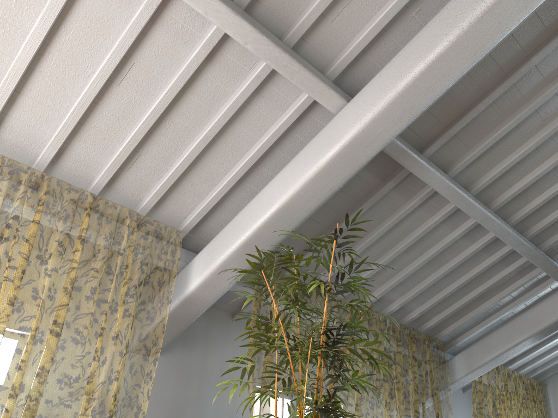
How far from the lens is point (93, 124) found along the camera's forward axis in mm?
3454

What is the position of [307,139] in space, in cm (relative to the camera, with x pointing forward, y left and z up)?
(395, -23, 57)

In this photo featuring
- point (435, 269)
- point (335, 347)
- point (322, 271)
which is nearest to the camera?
point (335, 347)

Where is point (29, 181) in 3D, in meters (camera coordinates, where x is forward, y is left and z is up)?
(9.24, 4.78, 0.53)

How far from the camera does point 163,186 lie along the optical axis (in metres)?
3.88

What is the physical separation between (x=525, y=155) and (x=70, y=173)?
4014mm

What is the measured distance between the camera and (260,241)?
12.5 ft

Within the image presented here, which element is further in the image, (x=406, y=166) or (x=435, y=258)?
(x=435, y=258)

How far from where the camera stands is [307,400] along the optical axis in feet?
8.68

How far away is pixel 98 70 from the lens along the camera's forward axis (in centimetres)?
313

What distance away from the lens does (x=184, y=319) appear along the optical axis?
4.30 meters

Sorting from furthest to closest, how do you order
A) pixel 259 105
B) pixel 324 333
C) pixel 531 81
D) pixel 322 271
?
1. pixel 322 271
2. pixel 531 81
3. pixel 259 105
4. pixel 324 333

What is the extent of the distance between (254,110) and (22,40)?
1.58 meters

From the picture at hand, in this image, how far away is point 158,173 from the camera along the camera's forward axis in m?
3.87

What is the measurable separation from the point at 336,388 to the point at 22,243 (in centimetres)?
898

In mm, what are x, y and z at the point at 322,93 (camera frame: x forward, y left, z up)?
(3375, -303, 809)

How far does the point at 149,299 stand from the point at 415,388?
8.28 m

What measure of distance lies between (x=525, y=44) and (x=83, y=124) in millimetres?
3397

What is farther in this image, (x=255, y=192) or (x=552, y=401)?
(x=552, y=401)

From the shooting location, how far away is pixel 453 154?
14.5 feet

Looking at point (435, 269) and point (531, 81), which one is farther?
point (435, 269)

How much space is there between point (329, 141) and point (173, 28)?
1282 mm

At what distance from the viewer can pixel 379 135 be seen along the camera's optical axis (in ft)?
10.9
